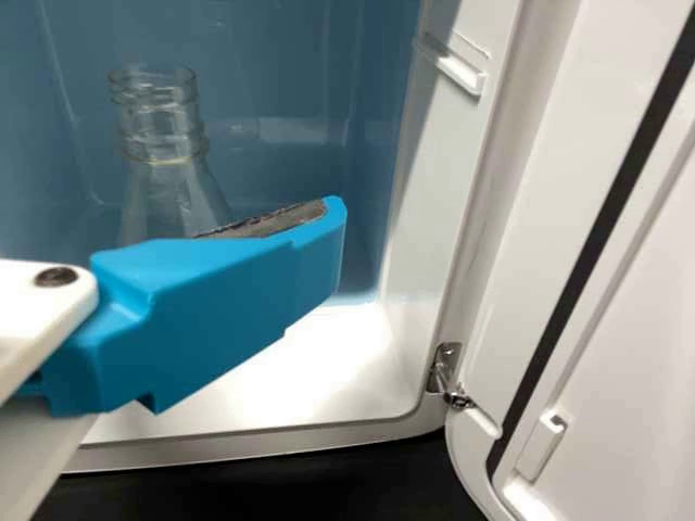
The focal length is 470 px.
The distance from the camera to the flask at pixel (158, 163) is 8.0 inches.
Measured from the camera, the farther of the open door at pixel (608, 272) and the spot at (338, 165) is the spot at (338, 165).
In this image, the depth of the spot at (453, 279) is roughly 7.5 inches.
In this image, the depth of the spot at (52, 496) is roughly 9.0 inches.
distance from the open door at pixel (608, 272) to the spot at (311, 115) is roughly 10.5 inches
